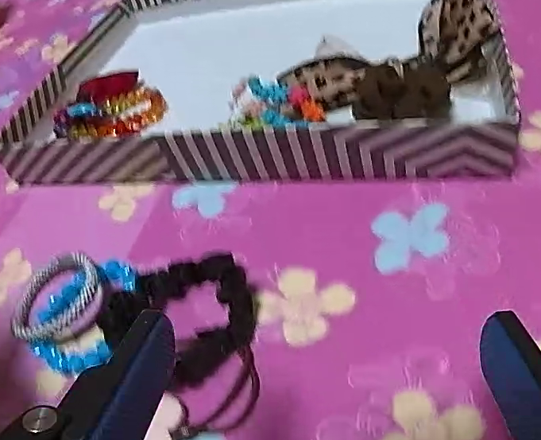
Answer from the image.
**Give me the depth of pixel <160, 165>. Reply in plain English.**
Roughly 26.7 centimetres from the viewpoint.

**I want the depth gap: how far behind pixel <487, 298> is pixel <138, 242>? Reply in plain English.**
About 7.3 centimetres.

**What distance separates pixel <157, 383> from the camera? Reply in plain English.**
Approximately 10.3 centimetres.

**Which is further into the scene, pixel <369, 324> or pixel <296, 114>? Reply in plain English.**
The farther one is pixel <296, 114>.

**What distance separates pixel <49, 89> from the camera? Reply in plain English.**
35.1 centimetres.

**How much distance lies between pixel <49, 89> and pixel <160, 165>, point to point? Reply in plain English.**
About 15.9 centimetres, straight-line.

